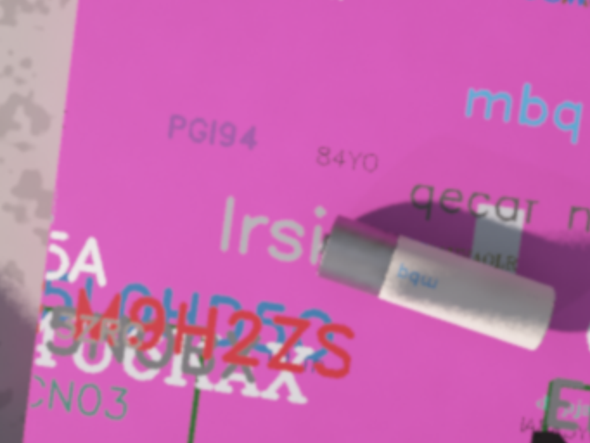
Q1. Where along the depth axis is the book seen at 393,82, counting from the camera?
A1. 0.177m.

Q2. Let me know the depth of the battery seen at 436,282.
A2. 0.166m.

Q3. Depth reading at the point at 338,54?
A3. 0.178m.

